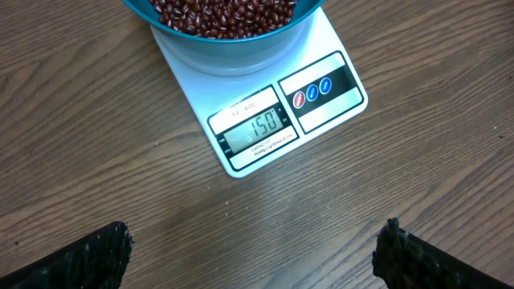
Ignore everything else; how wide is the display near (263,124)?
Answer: 2.0 centimetres
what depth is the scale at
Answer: 23.7 centimetres
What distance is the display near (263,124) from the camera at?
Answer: 23.7 centimetres
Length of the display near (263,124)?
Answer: 5.1 centimetres
